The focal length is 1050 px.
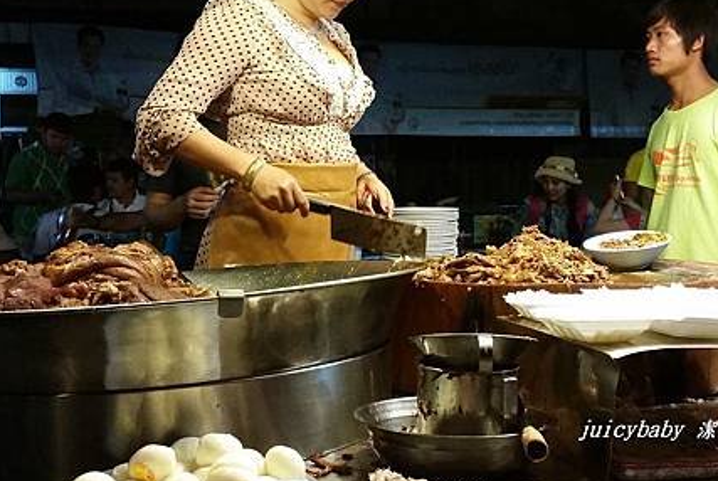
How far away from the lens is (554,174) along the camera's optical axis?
8815 mm

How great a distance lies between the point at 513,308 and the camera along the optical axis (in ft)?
7.33

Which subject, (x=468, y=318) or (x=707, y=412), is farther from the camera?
(x=468, y=318)

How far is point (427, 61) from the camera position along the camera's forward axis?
9.67 metres

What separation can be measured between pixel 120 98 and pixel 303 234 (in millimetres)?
5938

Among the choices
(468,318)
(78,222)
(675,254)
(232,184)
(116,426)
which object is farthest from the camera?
(78,222)

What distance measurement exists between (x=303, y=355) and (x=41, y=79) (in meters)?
7.04

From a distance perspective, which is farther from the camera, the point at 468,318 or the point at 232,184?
the point at 232,184

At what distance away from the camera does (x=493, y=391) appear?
1.91 meters

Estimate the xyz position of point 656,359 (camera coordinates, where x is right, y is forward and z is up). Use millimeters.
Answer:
(626, 2207, -250)

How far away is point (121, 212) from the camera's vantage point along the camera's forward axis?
715 cm

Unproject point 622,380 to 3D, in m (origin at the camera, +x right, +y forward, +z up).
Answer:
(0.53, 2.11, -0.28)

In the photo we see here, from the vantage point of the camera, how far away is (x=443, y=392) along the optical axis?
192 centimetres

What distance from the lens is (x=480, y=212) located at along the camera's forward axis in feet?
32.3

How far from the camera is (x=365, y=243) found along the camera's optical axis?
2.76 m

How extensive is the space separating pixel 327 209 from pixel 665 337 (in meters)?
1.21

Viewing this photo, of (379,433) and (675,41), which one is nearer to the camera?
(379,433)

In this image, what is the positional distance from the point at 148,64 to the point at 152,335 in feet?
23.9

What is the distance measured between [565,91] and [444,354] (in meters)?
8.58

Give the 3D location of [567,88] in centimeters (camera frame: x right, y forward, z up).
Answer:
(204, 1020, 149)

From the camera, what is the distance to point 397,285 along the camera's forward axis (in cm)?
234

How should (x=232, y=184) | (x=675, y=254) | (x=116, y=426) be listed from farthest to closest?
(x=675, y=254), (x=232, y=184), (x=116, y=426)

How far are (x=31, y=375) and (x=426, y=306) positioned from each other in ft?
3.25
